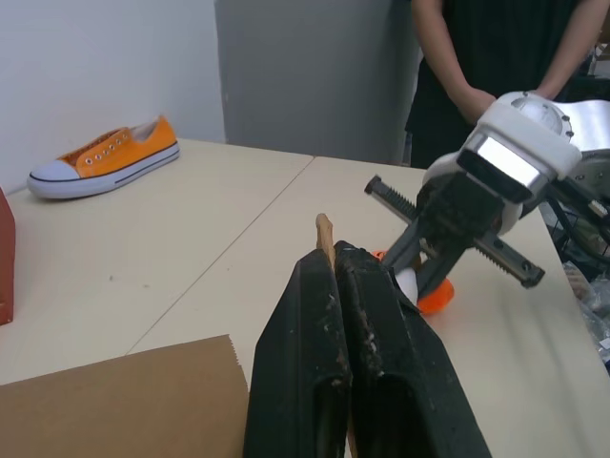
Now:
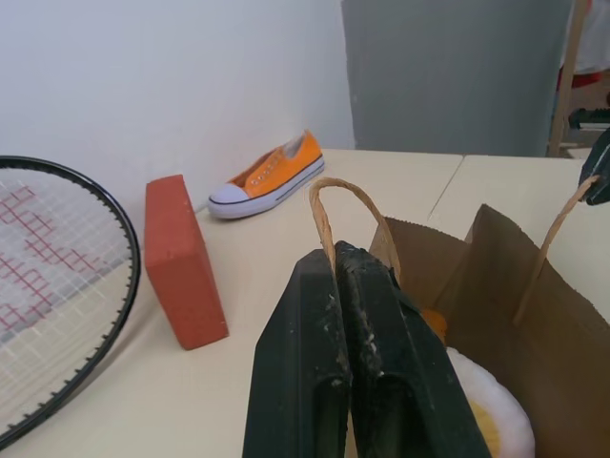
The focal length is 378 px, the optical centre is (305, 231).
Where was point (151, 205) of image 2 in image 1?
out of view
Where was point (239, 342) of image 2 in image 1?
[26, 328]
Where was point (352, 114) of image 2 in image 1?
[223, 111]
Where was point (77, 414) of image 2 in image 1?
out of view
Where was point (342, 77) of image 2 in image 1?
[213, 72]
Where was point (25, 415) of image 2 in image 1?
out of view
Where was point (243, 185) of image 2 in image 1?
[75, 163]
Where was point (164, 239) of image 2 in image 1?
out of view
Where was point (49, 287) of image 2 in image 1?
out of view
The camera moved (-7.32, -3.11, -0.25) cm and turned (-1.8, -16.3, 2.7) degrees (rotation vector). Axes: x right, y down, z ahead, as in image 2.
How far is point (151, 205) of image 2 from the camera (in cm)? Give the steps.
In image 1: out of view, so can't triangulate
Depth by eye: about 43.3 cm
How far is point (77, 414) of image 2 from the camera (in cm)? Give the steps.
In image 1: out of view, so can't triangulate
Depth by eye: about 34.0 cm
